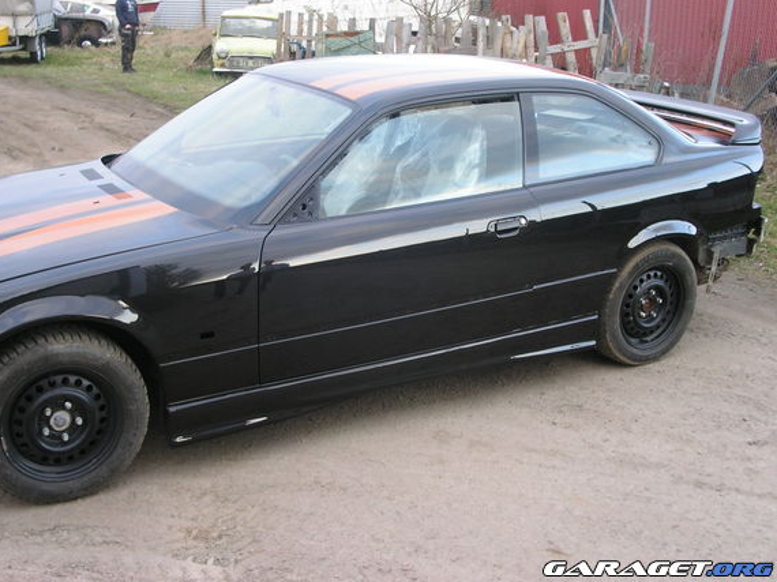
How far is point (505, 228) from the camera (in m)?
3.828
